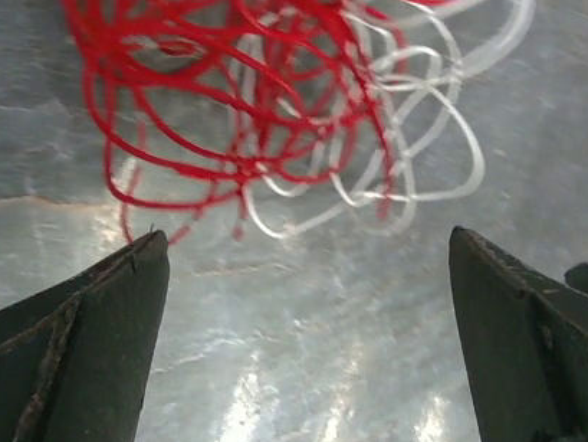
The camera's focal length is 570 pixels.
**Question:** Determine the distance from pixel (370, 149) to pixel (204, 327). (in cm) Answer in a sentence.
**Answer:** Pixel (370, 149) and pixel (204, 327) are 9.1 cm apart.

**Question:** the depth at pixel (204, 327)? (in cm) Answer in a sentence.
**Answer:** The distance between the lens and pixel (204, 327) is 21.1 cm.

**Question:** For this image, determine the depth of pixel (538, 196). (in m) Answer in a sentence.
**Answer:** Pixel (538, 196) appears at a camera distance of 0.291 m.

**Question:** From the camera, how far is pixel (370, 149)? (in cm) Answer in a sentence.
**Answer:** Measured from the camera, pixel (370, 149) is 21.7 cm away.

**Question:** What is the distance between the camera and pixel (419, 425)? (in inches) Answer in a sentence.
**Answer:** From the lens, pixel (419, 425) is about 12.5 in away.

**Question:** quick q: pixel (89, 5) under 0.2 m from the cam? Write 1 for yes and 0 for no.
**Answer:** 1

